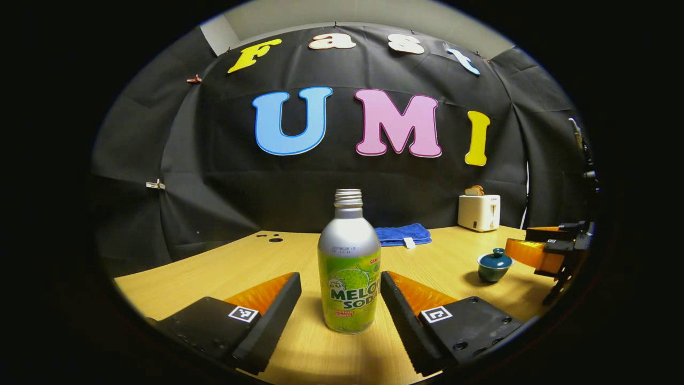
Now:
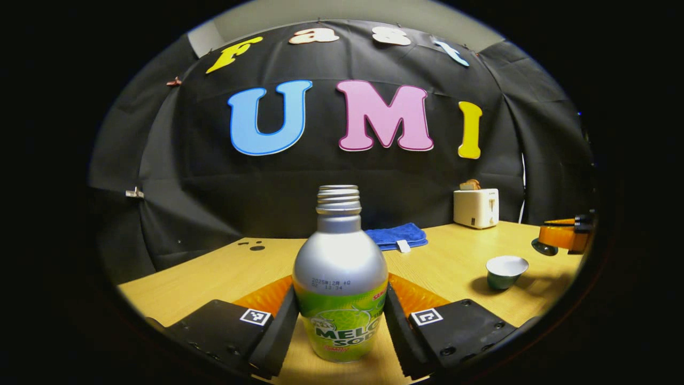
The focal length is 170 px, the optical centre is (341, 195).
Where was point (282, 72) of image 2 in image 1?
[303, 78]
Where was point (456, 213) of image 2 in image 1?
[460, 216]
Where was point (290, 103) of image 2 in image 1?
[312, 108]
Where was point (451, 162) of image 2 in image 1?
[458, 169]
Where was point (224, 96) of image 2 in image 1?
[248, 97]
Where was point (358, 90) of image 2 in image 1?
[375, 98]
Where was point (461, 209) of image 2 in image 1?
[465, 213]
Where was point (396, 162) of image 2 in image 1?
[407, 167]
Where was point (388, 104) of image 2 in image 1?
[401, 112]
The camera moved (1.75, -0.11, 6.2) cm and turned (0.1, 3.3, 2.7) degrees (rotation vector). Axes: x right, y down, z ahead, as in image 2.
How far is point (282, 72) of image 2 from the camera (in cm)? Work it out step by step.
In image 1: (303, 78)
Lens distortion: too large to triangulate
Depth by eye ≈ 46.3 cm
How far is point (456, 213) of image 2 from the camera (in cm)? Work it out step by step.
In image 1: (460, 216)
Lens distortion: too large to triangulate
Depth by eye ≈ 64.3 cm
